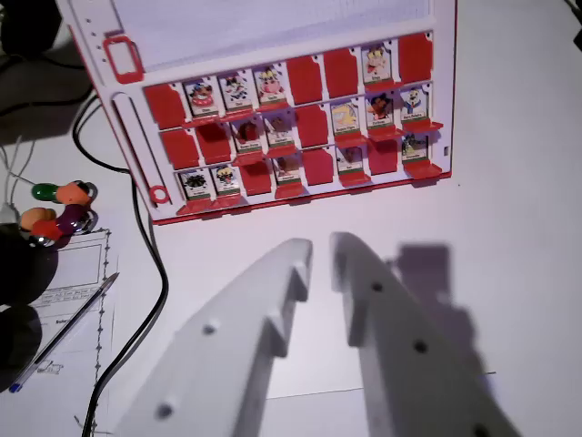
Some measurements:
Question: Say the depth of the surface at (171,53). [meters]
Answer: 0.264

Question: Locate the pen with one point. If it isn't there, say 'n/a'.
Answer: (65,331)

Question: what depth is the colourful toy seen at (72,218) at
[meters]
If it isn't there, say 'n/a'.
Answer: 0.333

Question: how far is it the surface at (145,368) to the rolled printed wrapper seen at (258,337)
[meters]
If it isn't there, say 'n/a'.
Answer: n/a

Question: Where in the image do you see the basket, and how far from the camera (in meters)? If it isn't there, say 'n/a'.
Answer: n/a

